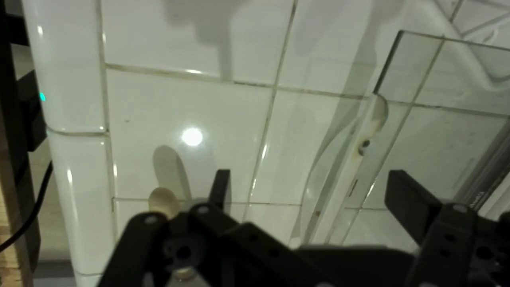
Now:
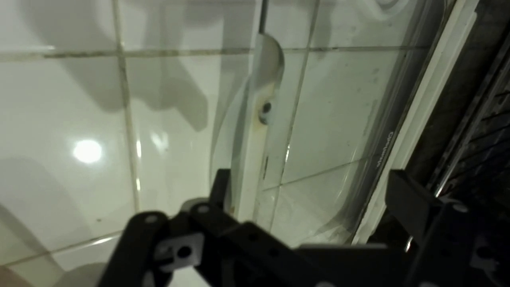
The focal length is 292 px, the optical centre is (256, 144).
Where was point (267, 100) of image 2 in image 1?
[368, 138]
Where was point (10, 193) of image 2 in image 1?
[188, 157]
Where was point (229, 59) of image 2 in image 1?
[345, 101]
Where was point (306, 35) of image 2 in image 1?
[413, 93]
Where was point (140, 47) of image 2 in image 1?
[288, 84]
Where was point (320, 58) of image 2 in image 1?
[422, 112]
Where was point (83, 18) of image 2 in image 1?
[262, 63]
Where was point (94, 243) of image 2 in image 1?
hidden
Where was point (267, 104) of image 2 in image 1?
[367, 141]
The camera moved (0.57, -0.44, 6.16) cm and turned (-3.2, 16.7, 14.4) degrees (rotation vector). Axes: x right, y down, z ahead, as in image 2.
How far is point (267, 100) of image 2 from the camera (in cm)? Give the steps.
Match in image 1: (368, 138)
Lens distortion: small
With the camera's turn undone = (368, 138) rotated by (3.2, -16.7, -14.4) degrees = (272, 107)
Parallax in y = 107 - 100 = 7 px, too small to triangulate
Depth by eye ≈ 14.4 cm
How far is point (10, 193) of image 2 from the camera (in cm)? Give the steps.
Match in image 1: (188, 157)
Lens distortion: small
With the camera's turn undone = (188, 157) rotated by (3.2, -16.7, -14.4) degrees = (94, 171)
Parallax in x = 94 - 10 = 84 px
Pixels from centre = 94 - 256 = -162 px
Depth = (focal length · move right - pixels from centre · move ahead) / parallax = (292 · 0.57 - (-162) · 6.16) / 84 = (166.44 - (-997.92)) / 84 = 1164.36 / 84 = 13.9 cm
